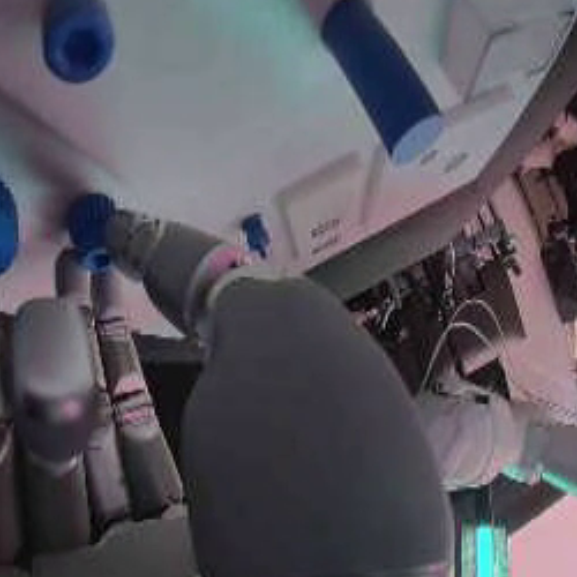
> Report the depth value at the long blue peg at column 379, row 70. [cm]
7.5 centimetres
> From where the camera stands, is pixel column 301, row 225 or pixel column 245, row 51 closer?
pixel column 245, row 51
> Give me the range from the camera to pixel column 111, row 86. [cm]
7.5 centimetres
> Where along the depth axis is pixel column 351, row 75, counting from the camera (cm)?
8.1 centimetres
